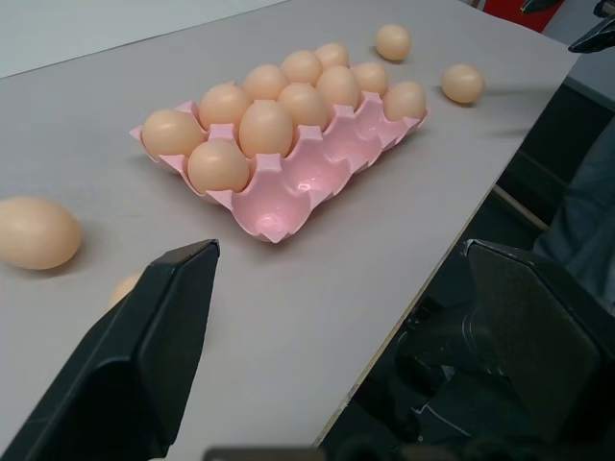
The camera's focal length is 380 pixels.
depth to pixel [418, 96]: 32.9 cm
point-to-point distance pixel [91, 351]–pixel [396, 64]: 47.5 cm
pixel [396, 64] depth value: 45.4 cm
pixel [393, 276] z-depth: 24.4 cm
